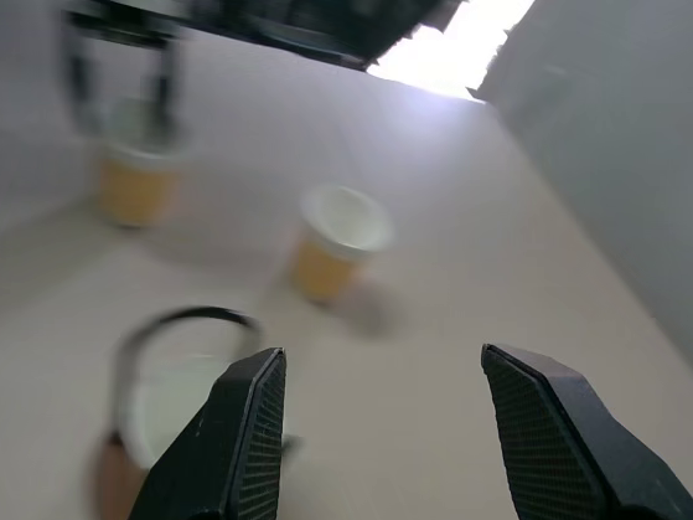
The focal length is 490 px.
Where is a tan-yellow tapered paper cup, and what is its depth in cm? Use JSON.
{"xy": [347, 226], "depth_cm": 43.6}
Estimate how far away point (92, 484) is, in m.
0.293
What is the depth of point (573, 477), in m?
0.066
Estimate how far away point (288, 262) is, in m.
0.477
